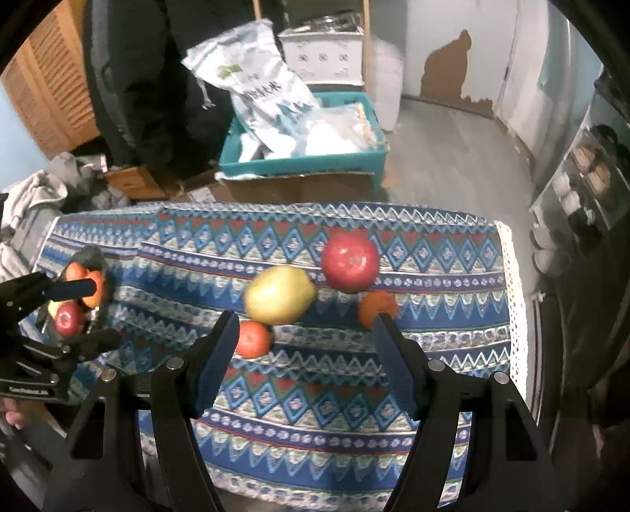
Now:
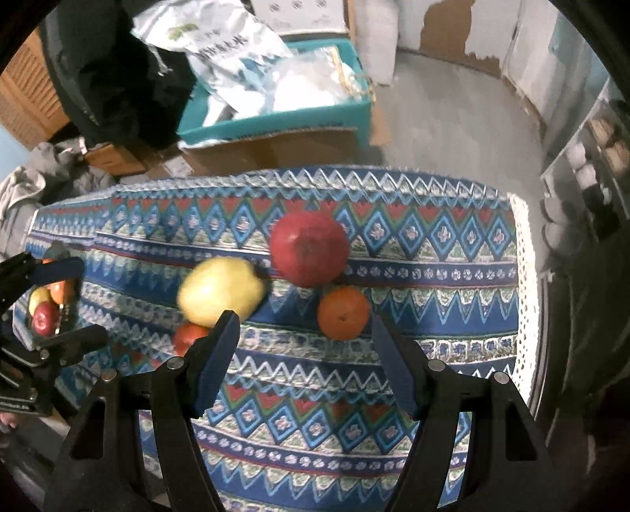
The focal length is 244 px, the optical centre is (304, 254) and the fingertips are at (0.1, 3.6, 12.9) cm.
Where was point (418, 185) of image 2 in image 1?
[427, 217]
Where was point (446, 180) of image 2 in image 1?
[447, 213]
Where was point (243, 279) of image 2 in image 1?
[302, 285]
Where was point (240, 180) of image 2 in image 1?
[291, 209]
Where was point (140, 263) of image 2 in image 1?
[190, 272]
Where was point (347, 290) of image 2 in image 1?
[381, 294]
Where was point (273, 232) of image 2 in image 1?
[319, 251]
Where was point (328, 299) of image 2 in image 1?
[365, 302]
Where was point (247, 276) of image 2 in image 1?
[306, 283]
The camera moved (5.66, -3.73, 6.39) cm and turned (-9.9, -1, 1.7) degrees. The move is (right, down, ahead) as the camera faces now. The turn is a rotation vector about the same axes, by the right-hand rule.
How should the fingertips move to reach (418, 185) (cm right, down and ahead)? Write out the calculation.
In image 1: (427, 217)
Lens distortion: too large to triangulate
Depth ≈ 23.4 cm
Right of the camera ≈ 12.3 cm
Down from the camera ≈ -7.5 cm
From the fingertips = (right, down, depth) - fingertips = (12.3, -7.5, 23.4) - (0.1, 3.6, 12.9) = (12.2, -11.1, 10.5) cm
Is that point where the fingertips would close? no
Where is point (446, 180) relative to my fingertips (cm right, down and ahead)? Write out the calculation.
In image 1: (447, 213)
Lens distortion: too large to triangulate
Depth ≈ 23.1 cm
Right of the camera ≈ 15.9 cm
Down from the camera ≈ -8.4 cm
From the fingertips = (right, down, depth) - fingertips = (15.9, -8.4, 23.1) - (0.1, 3.6, 12.9) = (15.8, -12.0, 10.2) cm
Is that point where the fingertips would close? no
